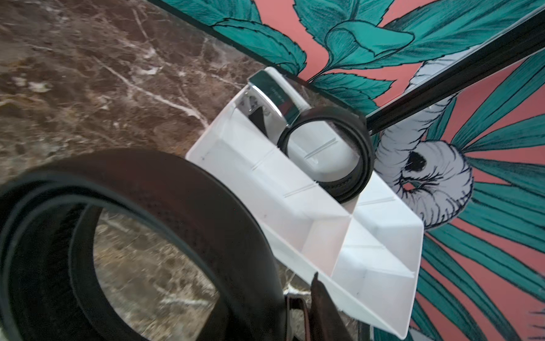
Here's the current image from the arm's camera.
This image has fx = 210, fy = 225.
<question>If you measured straight from the point at 484,197 to the point at 287,3 with a ruler, what would you get?</question>
<answer>~15.1 inches</answer>
<question>Say the depth of the point at 415,337.</question>
<answer>~12.6 inches</answer>
<question>Camera-to-point at 484,197 range?</question>
<answer>~11.6 inches</answer>
<question>Say the depth of the point at 145,18.</question>
<answer>~11.6 inches</answer>
<question>what is distance between the point at 300,12 and the point at 415,337</question>
<answer>~19.6 inches</answer>
<question>The point at 365,151 closer than the point at 390,25? Answer yes or no.</question>
<answer>yes</answer>
